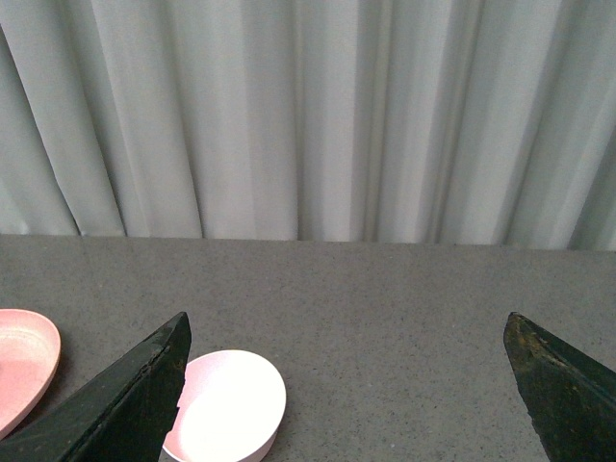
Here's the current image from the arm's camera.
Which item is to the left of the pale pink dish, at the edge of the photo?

A darker, salmon-pink dish

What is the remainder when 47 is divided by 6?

The remainder is 5 when 47 is divided by 6.

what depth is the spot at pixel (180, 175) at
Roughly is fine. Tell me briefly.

The z-distance from the camera to the spot at pixel (180, 175) is 25in.

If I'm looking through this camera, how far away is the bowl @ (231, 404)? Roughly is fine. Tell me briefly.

The range from the camera to the bowl @ (231, 404) is 16in.

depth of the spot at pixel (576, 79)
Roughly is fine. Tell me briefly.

The spot at pixel (576, 79) has a depth from the camera of 22in.

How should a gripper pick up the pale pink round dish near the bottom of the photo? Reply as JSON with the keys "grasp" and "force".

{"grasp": "pinch the rim from above", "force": "gentle"}

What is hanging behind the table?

A grey curtain

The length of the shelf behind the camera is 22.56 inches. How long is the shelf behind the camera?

The shelf behind the camera is 22.56 inches long.

